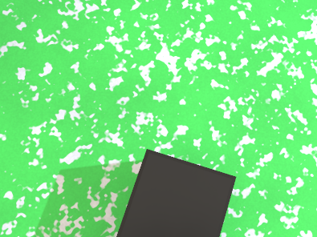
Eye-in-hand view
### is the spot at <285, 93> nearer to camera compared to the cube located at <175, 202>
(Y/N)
N

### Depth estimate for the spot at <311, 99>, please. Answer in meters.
0.154

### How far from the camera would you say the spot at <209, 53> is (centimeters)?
16.0

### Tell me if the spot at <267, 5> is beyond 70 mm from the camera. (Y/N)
Y

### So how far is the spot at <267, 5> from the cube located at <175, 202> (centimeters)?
9.5

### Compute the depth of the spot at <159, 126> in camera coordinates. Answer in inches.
6.1

